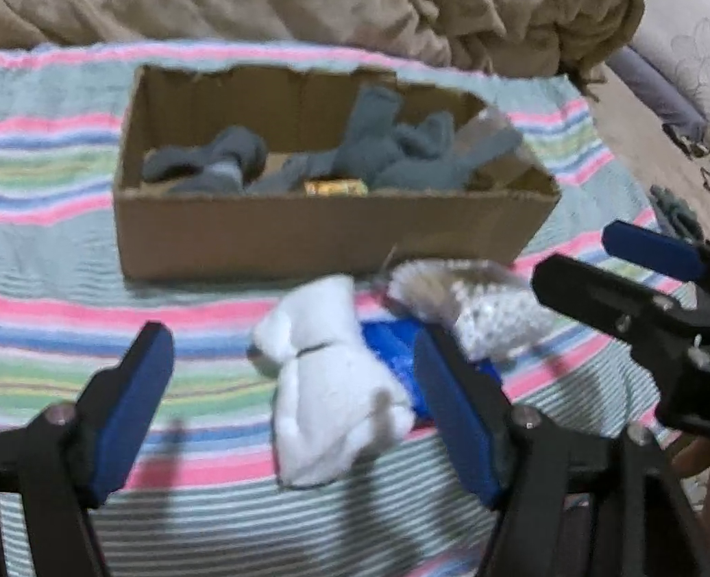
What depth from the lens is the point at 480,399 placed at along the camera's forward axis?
3.59 inches

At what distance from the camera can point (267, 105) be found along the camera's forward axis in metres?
0.258

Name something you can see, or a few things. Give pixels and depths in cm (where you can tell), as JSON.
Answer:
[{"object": "blue packet", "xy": [393, 354]}, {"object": "open cardboard box", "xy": [327, 228], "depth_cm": 19.9}, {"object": "white sock", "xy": [327, 386], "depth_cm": 16.0}]

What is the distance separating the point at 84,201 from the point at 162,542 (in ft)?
0.702

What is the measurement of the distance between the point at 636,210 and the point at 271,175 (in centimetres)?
40.9

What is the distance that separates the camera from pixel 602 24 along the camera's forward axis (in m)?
0.482

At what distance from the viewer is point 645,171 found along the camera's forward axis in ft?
1.972

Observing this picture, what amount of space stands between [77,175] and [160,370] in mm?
223

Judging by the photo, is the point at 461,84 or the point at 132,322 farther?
the point at 461,84

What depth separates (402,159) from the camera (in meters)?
0.253

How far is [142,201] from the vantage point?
152mm

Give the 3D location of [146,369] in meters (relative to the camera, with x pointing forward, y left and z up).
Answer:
(0.094, 0.050, -0.022)

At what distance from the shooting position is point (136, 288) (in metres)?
0.199

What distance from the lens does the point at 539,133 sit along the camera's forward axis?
0.438 m

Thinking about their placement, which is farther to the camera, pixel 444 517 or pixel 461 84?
pixel 461 84

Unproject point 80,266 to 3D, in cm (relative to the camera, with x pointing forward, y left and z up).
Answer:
(19.4, 14.8, 0.8)

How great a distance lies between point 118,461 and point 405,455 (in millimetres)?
152
